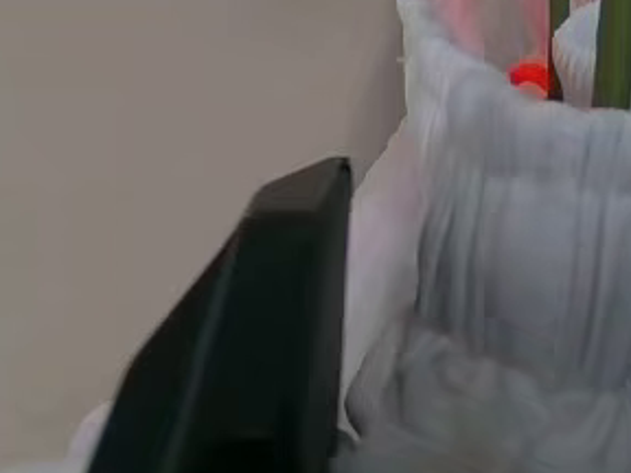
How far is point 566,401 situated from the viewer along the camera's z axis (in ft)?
0.27

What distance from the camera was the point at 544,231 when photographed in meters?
0.08

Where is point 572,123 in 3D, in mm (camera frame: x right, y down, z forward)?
(22, -10, 73)

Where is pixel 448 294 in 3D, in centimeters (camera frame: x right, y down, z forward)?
(1.3, 0.5, 8.1)

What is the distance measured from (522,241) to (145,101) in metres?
0.17

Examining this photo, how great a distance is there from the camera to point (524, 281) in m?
0.08

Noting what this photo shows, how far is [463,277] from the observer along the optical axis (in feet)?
0.26

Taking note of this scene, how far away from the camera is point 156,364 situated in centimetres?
7.2

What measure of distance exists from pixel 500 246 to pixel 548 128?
0.01 metres

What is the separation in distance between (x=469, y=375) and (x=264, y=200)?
0.03 m

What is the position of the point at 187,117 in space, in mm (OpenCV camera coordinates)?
(-33, -32, 228)

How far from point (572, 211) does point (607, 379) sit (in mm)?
17

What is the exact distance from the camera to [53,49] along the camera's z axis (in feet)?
0.81

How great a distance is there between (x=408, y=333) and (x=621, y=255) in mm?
23

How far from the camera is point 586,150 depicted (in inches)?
2.88

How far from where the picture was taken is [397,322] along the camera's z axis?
0.09 m

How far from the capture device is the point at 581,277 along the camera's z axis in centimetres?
7.6
